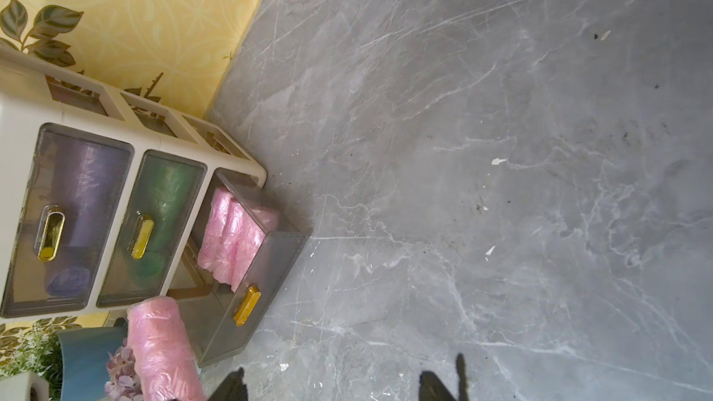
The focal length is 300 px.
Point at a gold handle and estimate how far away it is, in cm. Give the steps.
Location: (254, 294)
Endpoints: (237, 325), (257, 286)
Size in the image = sqrt((257 - 237)^2 + (325 - 286)^2) = 44 px
Actual size: about 5.1 cm
Distance from the camera = focal length * actual size / size in the image = 300 * 5.1 / 44 = 34.8 cm
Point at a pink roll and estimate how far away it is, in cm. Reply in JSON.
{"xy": [159, 344], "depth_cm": 23.2}
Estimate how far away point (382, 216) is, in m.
0.303
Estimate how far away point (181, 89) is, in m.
0.530
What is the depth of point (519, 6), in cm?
24.4
